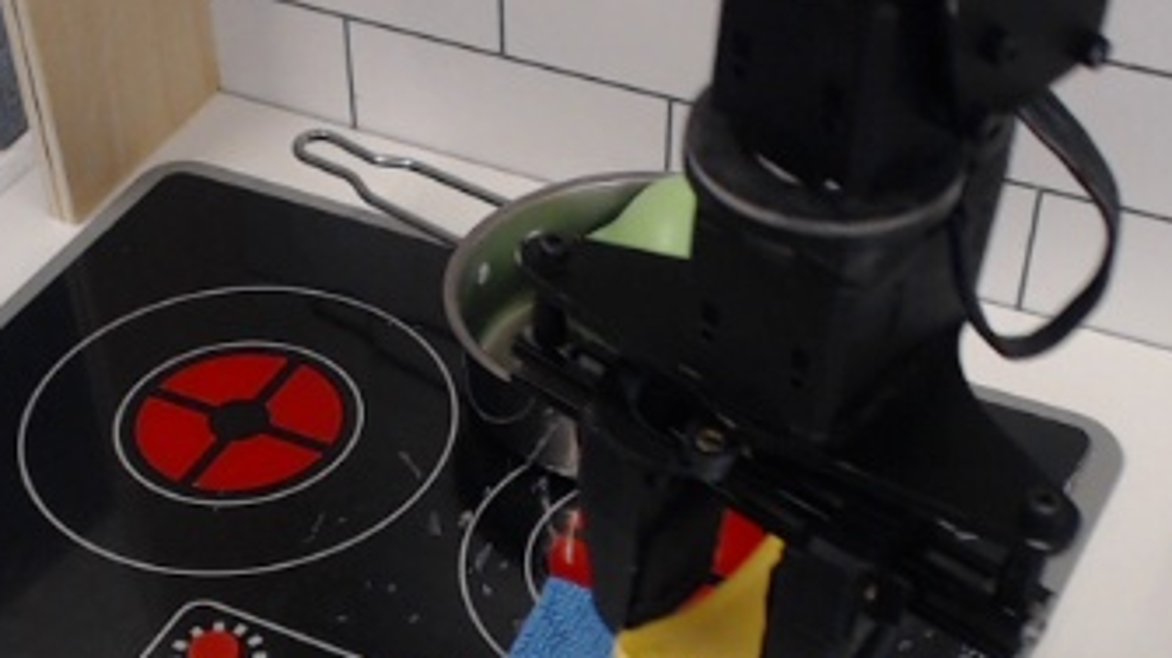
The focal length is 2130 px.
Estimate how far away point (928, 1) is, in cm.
27.2
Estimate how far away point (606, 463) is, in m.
0.354
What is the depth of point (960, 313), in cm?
34.5
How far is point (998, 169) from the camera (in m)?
0.324
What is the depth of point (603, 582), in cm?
37.6
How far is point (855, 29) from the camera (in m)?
0.273
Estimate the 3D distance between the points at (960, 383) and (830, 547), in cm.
3.4
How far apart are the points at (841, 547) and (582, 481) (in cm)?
5.1
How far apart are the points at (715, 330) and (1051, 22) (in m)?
0.068
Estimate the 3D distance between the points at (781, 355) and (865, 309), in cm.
1.5
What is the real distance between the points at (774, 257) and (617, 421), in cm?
5.1
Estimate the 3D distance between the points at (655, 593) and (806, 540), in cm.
5.4
